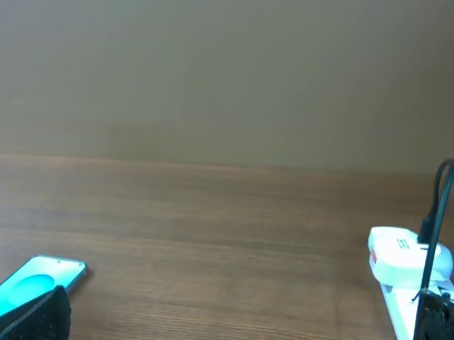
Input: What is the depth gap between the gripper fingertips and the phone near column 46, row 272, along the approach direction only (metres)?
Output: 0.222 metres
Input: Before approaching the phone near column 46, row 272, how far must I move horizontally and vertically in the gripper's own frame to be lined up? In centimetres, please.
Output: left 20.6 centimetres and down 17.1 centimetres
